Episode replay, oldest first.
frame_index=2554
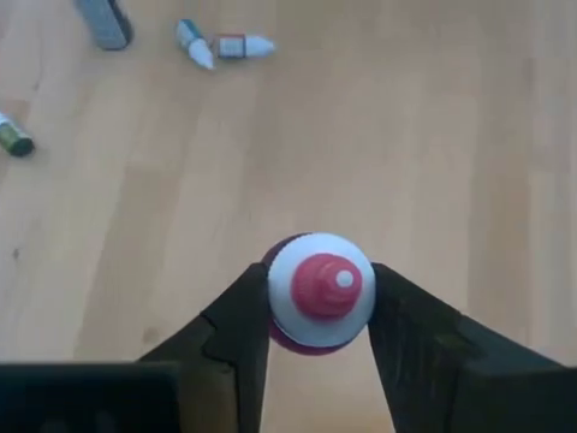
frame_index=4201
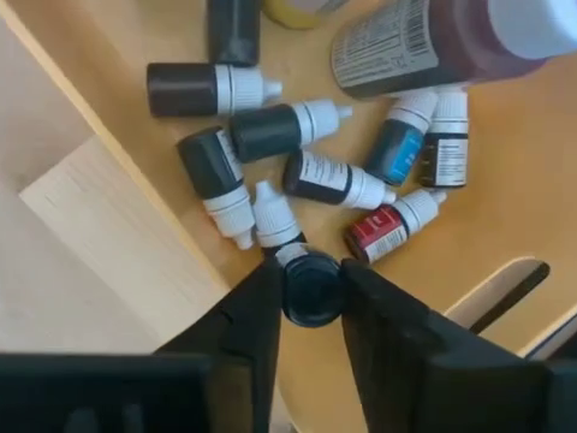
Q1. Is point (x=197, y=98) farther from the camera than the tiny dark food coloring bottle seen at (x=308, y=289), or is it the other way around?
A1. Point (x=197, y=98).

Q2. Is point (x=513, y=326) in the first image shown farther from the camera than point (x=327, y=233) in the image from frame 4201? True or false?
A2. True.

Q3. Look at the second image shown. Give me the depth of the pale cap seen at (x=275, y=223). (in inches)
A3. 6.0 in.

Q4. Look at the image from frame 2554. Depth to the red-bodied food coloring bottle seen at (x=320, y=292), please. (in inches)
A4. 3.3 in.

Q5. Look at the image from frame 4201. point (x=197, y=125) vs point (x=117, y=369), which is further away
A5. Point (x=197, y=125).

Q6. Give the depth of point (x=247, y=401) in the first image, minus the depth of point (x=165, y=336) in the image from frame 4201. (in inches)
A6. -3.8 in.

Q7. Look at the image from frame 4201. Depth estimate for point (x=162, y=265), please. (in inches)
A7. 6.4 in.

